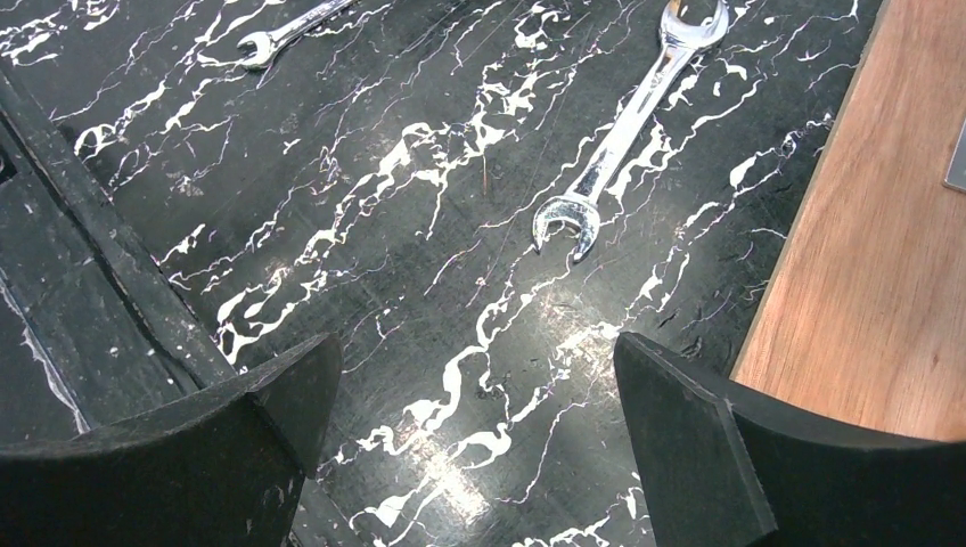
do i go right to grab the wrench at pixel column 569, row 207?
Answer: Yes.
Guess how far the wrench at pixel column 569, row 207 is from the lens. A rough figure will do.
Answer: 33 cm.
